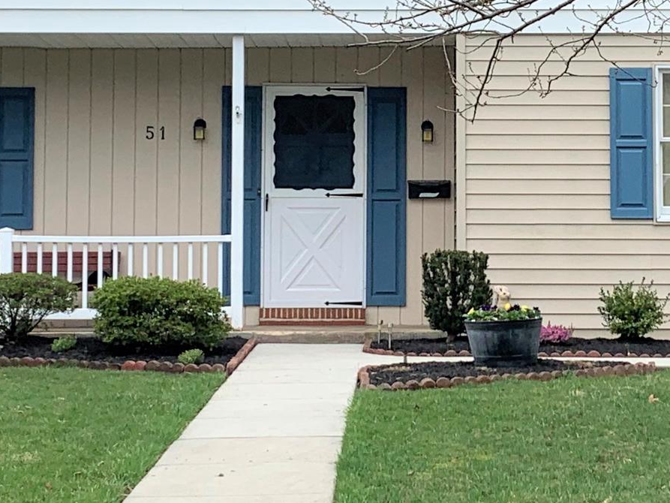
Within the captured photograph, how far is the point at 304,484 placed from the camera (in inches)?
251

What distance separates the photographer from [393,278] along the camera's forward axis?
12391 mm

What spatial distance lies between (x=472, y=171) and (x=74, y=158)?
3.88 m

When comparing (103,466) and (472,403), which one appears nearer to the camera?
(103,466)

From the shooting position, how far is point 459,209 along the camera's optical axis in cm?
1164

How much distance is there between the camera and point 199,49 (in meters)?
12.5

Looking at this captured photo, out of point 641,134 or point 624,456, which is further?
point 641,134

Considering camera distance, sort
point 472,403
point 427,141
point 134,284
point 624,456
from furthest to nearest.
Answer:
point 427,141 → point 134,284 → point 472,403 → point 624,456

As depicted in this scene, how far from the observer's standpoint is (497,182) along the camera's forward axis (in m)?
11.5

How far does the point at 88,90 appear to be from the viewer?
12.6m

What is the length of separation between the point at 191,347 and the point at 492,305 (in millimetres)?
2588

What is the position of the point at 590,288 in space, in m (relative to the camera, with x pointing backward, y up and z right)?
(-11.51, -0.34, 2.30)

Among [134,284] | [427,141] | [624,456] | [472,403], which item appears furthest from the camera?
[427,141]

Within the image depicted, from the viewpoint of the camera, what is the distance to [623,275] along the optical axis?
37.7ft

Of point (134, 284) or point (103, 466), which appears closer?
point (103, 466)

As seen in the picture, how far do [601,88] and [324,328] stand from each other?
3.41 m

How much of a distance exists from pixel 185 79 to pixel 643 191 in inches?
178

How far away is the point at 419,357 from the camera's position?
33.6 ft

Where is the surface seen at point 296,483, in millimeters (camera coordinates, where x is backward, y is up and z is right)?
(-6390, -1119, -179)

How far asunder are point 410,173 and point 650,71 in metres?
2.49

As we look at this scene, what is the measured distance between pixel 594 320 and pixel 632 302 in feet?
1.57

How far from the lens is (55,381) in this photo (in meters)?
9.32

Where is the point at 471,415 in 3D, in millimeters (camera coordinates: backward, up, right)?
(-7698, -969, 814)
